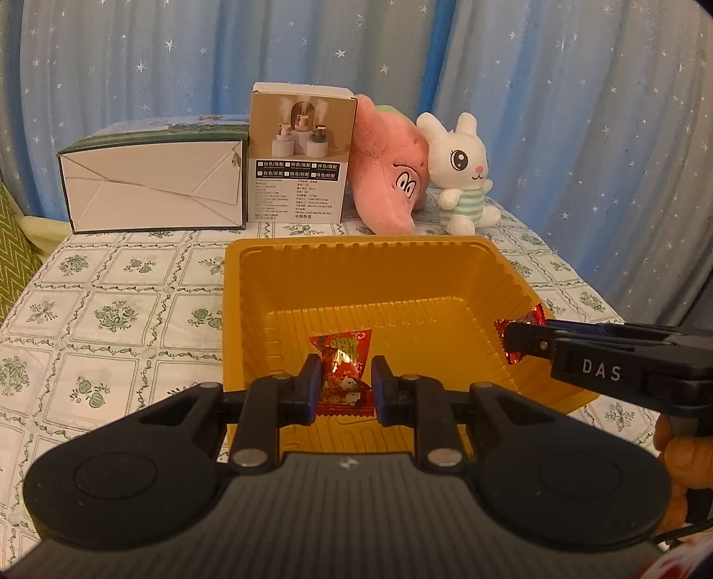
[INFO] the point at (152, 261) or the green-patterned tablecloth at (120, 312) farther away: point at (152, 261)
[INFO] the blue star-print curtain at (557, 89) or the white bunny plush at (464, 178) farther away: blue star-print curtain
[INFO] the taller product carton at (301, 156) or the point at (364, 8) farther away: point at (364, 8)
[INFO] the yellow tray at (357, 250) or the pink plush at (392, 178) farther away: pink plush
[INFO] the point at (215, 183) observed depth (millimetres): 380
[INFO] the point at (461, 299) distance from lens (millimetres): 358
